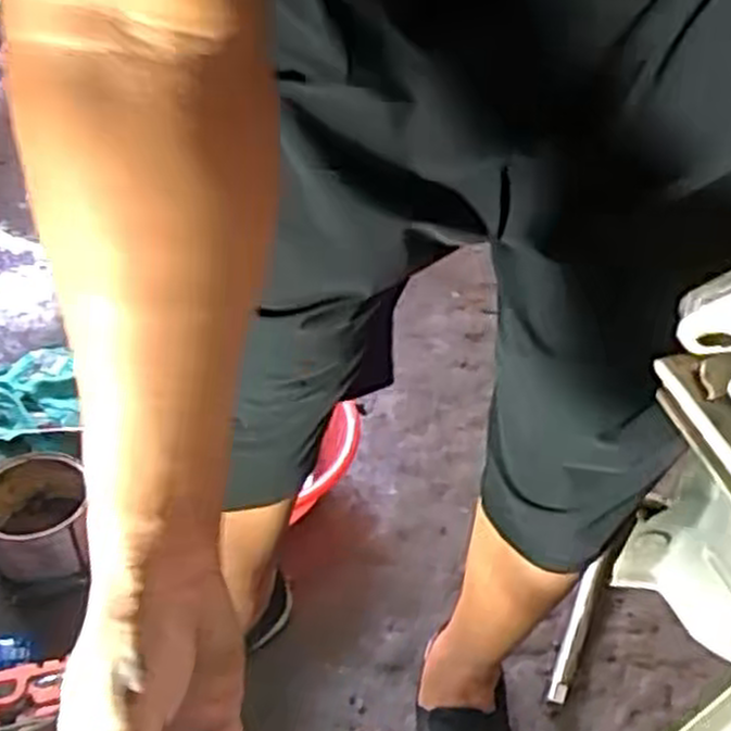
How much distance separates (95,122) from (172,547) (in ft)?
0.617

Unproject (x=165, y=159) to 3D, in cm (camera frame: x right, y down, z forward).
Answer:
(-8.1, -8.2, 36.1)

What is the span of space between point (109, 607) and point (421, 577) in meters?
0.777

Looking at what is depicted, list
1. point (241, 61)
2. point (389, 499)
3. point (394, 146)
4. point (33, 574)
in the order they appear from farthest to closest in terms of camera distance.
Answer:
point (389, 499) > point (33, 574) > point (394, 146) > point (241, 61)

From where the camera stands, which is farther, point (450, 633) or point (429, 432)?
point (429, 432)

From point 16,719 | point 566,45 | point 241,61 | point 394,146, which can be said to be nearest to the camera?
point 241,61

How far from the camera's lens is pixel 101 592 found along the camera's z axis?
405 millimetres

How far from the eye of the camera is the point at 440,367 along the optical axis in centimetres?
148.7

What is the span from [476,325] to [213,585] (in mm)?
1200

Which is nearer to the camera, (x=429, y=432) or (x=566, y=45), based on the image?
(x=566, y=45)

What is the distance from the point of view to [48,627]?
974 millimetres

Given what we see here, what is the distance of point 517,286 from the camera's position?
2.012 feet

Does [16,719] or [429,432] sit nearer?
[16,719]

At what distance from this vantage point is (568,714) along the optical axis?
98.3 cm

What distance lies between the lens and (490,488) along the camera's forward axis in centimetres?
80.6

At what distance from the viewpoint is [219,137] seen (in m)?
0.364

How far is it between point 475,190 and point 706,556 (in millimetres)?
262

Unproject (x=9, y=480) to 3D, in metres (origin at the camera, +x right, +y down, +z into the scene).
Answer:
(-0.468, 0.150, 1.095)

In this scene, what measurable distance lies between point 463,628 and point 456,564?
0.264 meters

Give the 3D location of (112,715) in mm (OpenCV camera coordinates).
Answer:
(-117, 162, 377)

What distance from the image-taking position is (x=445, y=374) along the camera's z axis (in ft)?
4.846

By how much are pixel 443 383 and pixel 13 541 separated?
740 mm

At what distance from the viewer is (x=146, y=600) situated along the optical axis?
39.4 centimetres
